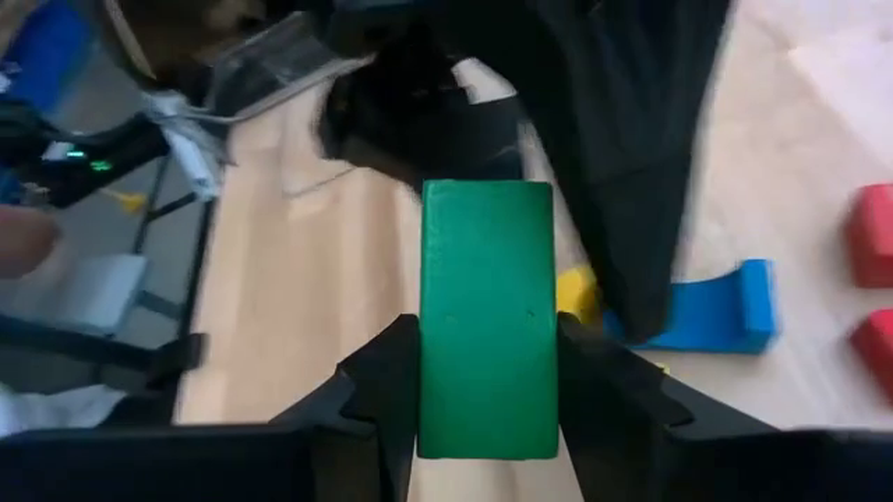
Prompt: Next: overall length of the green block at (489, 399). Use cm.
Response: Approximately 5.7 centimetres.

